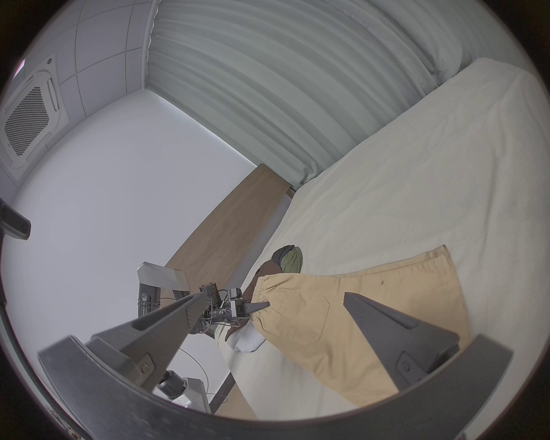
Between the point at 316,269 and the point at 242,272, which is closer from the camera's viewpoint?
the point at 316,269

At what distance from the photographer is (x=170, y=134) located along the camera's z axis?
117.3 cm

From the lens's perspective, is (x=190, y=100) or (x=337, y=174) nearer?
(x=337, y=174)

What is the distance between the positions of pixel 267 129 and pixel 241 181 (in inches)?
20.41

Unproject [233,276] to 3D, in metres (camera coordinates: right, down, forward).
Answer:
(-0.289, 0.389, 0.984)

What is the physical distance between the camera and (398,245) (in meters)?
0.276

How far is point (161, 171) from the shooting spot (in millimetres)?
1037

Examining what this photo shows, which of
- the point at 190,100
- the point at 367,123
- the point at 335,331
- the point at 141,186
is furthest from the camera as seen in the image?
the point at 190,100

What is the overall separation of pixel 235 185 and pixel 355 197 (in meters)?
1.052

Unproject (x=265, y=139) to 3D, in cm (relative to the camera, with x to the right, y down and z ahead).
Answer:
(-7.9, -73.3, 125.3)

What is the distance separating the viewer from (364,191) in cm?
53.2

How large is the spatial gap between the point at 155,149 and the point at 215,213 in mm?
875

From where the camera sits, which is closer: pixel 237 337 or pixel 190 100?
pixel 237 337

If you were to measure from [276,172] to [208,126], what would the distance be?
2.927ft

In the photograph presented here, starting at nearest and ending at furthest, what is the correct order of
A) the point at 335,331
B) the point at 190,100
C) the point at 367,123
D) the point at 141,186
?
the point at 335,331 < the point at 367,123 < the point at 141,186 < the point at 190,100

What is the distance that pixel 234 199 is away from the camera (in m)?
1.206

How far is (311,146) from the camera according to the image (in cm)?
115.3

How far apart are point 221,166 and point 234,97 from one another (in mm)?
649

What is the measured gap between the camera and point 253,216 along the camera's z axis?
4.025 feet

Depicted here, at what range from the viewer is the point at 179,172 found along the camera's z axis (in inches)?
43.79

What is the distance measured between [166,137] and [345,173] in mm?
1614

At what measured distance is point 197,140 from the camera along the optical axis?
1296 millimetres

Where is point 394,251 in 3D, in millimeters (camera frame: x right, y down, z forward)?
(272, 71, 276)
